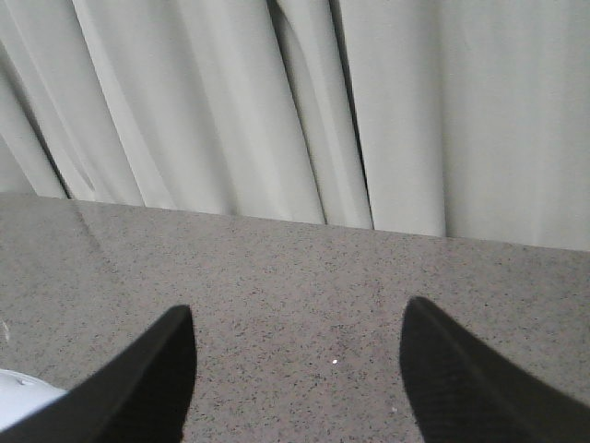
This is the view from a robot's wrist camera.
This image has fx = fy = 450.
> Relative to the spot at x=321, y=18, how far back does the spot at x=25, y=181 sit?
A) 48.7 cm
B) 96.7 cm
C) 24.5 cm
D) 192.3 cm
A)
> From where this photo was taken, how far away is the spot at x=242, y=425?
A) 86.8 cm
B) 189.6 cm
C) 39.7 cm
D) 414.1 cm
C)
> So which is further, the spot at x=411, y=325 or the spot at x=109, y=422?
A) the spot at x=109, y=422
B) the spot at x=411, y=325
B)
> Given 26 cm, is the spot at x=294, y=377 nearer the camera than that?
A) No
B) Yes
A)
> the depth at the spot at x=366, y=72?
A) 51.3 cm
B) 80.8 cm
A)
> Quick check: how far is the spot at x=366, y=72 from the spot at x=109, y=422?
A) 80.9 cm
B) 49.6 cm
B)
